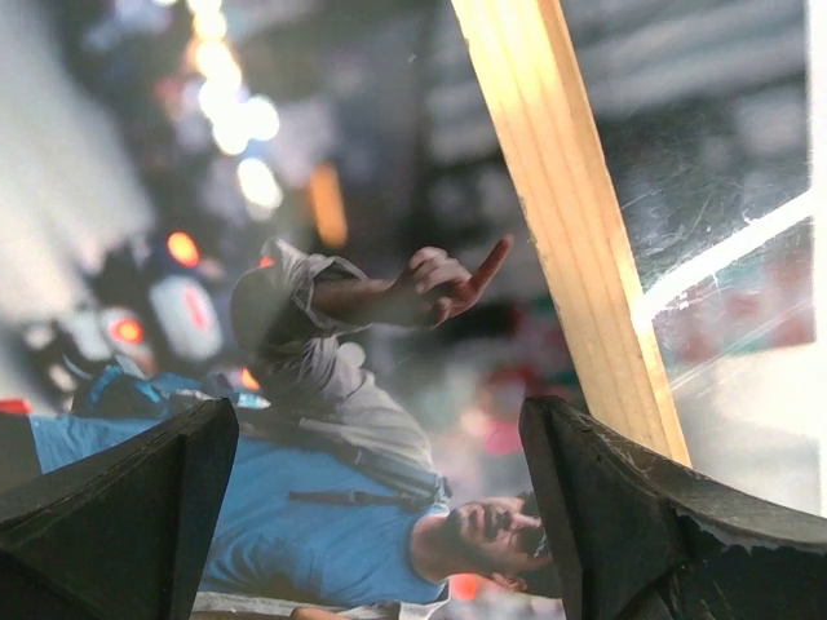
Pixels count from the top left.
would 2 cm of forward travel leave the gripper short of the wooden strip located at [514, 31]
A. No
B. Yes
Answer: B
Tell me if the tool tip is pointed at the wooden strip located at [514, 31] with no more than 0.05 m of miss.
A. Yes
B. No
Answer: B
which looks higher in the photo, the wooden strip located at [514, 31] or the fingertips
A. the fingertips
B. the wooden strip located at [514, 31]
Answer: B
